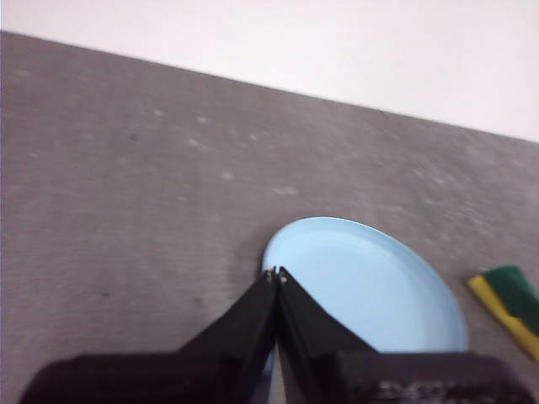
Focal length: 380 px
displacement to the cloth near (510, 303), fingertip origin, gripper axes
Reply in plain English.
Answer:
Should be 259 mm to the right, 181 mm down and 243 mm forward.
